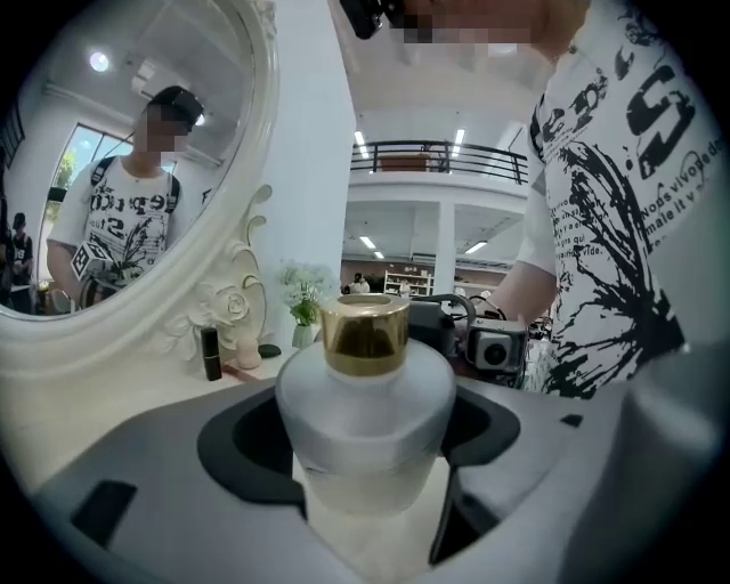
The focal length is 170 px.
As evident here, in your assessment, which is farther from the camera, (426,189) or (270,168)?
(426,189)

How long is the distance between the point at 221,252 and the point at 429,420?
30.7cm

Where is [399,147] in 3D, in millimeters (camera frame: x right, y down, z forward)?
(703, -2868, 2819)

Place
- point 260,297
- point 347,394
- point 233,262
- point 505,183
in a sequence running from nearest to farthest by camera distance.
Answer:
1. point 347,394
2. point 233,262
3. point 260,297
4. point 505,183

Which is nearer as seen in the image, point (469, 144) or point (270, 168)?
point (270, 168)

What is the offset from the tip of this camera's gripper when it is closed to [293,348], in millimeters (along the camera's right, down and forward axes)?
(-161, 71, 238)

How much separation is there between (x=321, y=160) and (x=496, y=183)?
331.1cm

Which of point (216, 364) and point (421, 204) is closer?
point (216, 364)

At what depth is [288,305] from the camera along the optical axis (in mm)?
308

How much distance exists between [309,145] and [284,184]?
20.9 cm

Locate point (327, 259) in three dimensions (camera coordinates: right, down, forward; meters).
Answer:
(-0.158, -0.137, 0.729)

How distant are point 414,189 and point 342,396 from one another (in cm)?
312.4

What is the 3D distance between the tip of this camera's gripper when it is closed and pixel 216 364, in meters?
0.230

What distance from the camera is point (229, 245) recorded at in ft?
0.738

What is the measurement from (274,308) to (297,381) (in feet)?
1.095

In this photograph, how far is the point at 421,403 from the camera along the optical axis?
66 millimetres

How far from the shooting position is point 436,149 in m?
2.667

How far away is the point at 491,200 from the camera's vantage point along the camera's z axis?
92.15 inches

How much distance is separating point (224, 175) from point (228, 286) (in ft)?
0.614

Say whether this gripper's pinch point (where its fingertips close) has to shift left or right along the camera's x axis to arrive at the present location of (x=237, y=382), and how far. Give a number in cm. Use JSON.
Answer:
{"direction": "left", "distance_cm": 18.6}

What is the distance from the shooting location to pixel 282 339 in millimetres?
387

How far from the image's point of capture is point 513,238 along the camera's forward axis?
316.5 centimetres

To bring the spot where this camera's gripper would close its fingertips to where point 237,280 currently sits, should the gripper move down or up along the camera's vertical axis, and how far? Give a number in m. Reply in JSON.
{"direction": "up", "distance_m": 0.073}

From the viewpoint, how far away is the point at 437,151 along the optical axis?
2.629m

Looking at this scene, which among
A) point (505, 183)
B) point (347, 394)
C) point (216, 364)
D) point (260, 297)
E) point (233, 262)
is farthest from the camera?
point (505, 183)

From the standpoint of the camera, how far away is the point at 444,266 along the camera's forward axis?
2.533m

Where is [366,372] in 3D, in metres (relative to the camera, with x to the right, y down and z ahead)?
(0.001, 0.034, 0.068)
